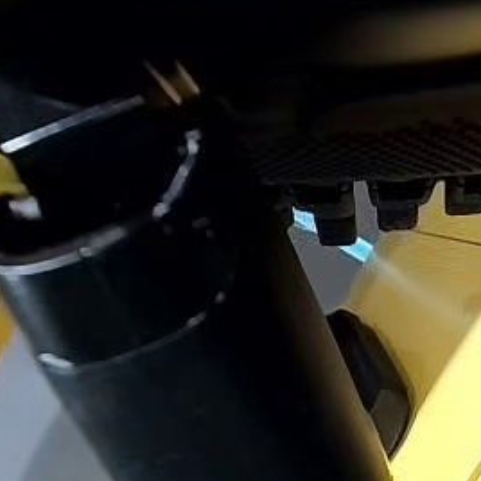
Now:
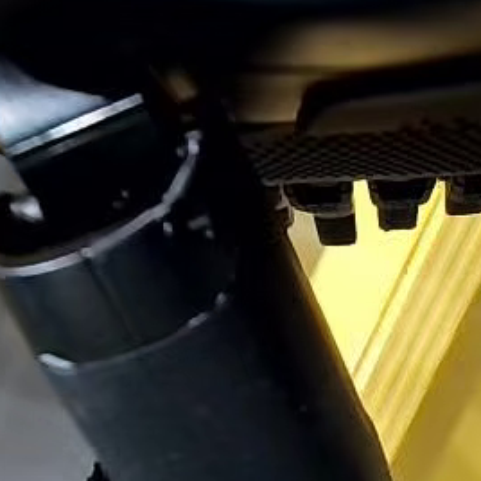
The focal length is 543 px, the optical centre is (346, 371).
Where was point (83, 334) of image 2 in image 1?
on the gripper
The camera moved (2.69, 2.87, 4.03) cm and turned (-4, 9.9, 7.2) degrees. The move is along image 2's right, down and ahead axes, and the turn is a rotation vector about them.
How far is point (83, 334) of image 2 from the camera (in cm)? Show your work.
In image 1: it moves with the camera, so can't triangulate
Depth ≈ 6.2 cm
